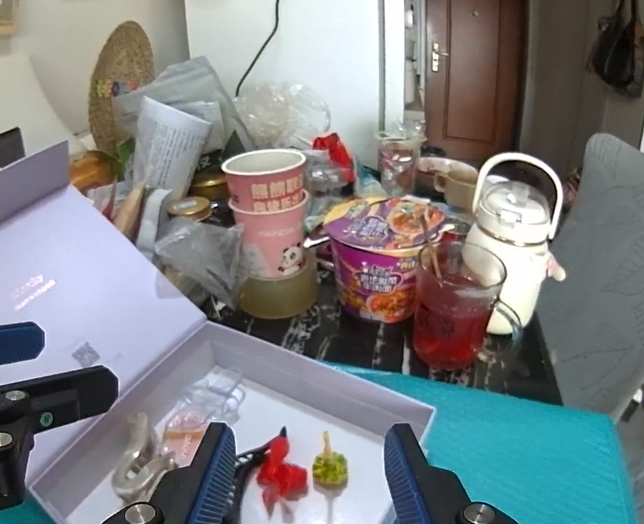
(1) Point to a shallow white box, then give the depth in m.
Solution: (x=366, y=404), 0.311 m
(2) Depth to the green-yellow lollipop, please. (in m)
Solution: 0.270 m.
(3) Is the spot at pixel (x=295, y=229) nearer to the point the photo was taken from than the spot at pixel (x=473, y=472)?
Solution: Nope.
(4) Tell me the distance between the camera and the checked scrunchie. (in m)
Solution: Can't see any checked scrunchie.
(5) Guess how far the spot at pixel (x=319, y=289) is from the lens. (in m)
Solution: 0.532 m.
